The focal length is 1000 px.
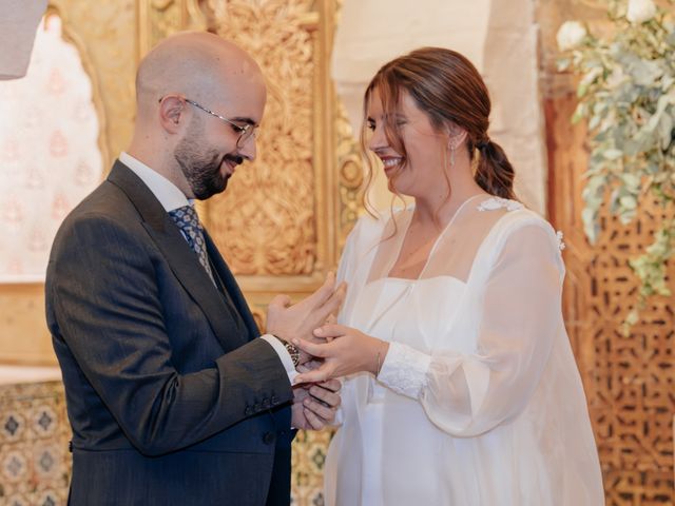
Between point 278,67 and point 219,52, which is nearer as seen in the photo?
point 219,52

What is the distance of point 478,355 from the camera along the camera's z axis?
248 centimetres

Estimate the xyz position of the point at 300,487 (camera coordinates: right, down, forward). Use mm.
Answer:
(-183, 1144, 4875)

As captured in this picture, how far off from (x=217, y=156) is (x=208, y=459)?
2.23 feet

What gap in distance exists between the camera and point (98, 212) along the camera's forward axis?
6.79ft

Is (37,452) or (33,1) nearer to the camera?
(33,1)

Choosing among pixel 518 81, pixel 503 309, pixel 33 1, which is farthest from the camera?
pixel 518 81

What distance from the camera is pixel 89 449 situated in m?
2.12

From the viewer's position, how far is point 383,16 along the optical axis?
444cm

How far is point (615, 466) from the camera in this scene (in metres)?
4.40

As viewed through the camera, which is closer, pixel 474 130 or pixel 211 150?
pixel 211 150

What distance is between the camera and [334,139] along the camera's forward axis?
495 centimetres

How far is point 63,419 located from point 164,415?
9.79 ft

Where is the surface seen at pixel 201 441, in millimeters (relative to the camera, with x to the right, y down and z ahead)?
(-291, 405, 2148)

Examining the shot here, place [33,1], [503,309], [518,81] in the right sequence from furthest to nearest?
1. [518,81]
2. [503,309]
3. [33,1]

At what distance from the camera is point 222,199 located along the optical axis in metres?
5.22

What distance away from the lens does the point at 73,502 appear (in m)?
2.20

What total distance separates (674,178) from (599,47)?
534mm

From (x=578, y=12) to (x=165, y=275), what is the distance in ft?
9.65

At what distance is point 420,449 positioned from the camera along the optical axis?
256 centimetres

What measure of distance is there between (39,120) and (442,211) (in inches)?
171

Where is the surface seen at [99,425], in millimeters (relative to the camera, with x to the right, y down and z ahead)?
(-505, 366, 2121)

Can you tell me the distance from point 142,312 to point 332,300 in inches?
19.0
